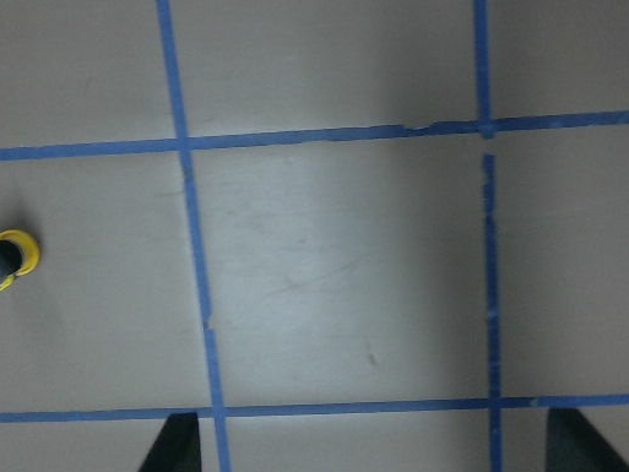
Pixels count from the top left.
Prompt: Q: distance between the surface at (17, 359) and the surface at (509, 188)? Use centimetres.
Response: about 44.9 centimetres

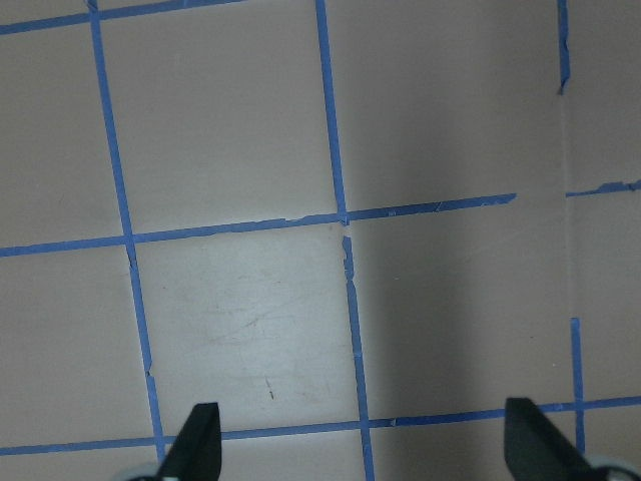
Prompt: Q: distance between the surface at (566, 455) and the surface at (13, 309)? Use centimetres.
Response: about 59.7 centimetres

